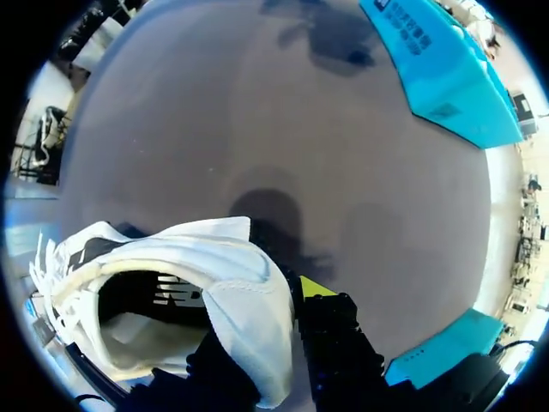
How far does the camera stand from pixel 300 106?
6.59 inches

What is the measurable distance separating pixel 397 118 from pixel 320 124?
0.114 m

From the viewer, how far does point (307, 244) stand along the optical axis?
0.173 meters

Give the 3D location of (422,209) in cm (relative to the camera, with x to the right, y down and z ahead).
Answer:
(17.8, -0.2, 18.8)

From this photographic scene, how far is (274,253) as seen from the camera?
0.552ft

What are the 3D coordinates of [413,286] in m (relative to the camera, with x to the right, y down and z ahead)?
(0.180, 0.106, 0.193)

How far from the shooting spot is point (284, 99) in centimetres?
16.5

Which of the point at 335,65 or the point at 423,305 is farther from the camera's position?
the point at 423,305

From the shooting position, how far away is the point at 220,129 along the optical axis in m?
0.160

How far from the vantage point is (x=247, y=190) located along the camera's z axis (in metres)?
0.165

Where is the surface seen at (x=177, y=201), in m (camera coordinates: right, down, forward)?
(-0.109, -0.010, 0.158)

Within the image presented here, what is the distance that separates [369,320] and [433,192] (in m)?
0.195

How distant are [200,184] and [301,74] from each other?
0.168m

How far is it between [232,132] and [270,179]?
0.205 feet

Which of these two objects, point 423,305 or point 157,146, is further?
point 423,305

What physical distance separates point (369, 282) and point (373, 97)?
228 millimetres

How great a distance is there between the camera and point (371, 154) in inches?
6.98

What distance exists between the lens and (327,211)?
0.571ft

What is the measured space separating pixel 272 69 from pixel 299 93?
1.89 inches

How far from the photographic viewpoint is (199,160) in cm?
15.9

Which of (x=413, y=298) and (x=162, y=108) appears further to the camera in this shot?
(x=413, y=298)
